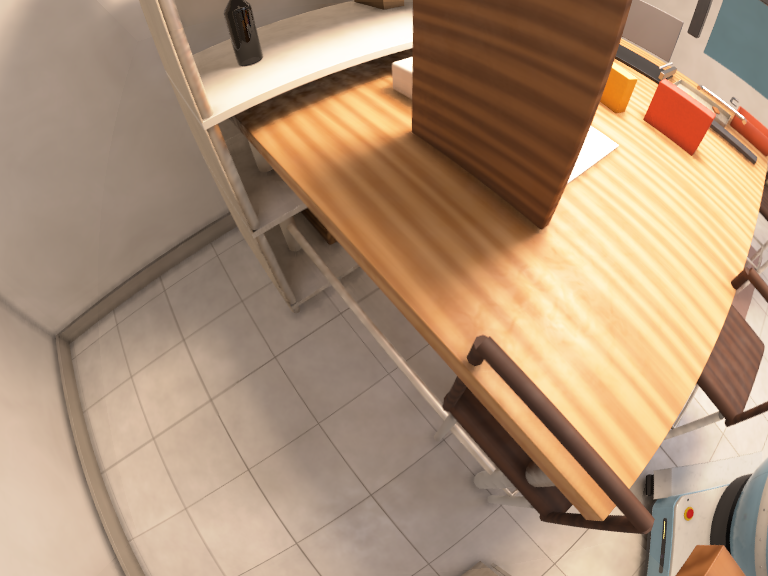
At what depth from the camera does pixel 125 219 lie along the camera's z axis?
121.3cm

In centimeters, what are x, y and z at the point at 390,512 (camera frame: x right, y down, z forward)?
(2.1, 70.9, 100.3)

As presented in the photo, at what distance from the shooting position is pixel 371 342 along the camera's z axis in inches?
51.69

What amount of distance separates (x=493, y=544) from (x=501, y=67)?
1245 mm

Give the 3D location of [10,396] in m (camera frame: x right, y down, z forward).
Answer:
(-1.345, 0.391, 0.773)

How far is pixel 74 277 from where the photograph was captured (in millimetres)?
1180

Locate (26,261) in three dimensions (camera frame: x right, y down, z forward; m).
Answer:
(-1.432, -0.106, 0.957)

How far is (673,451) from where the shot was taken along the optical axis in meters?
1.000

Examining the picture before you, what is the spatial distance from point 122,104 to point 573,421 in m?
1.477

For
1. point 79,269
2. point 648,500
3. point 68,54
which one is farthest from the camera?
point 79,269

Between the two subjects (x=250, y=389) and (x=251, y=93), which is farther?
(x=250, y=389)

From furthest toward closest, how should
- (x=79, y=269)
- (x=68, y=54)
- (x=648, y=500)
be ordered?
(x=79, y=269) > (x=648, y=500) > (x=68, y=54)

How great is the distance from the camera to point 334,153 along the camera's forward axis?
0.698 meters

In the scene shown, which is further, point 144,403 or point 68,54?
point 144,403

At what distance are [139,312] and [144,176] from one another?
630 millimetres

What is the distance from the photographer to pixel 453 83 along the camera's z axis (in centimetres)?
53.8

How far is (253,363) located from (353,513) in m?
0.646

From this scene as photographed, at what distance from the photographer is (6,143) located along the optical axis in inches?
25.97

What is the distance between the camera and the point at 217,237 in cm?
160.0

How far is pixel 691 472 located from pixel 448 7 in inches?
59.10

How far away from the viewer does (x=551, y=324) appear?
1.603 ft

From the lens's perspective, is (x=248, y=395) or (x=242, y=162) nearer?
(x=242, y=162)

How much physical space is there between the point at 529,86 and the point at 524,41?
6.6 cm
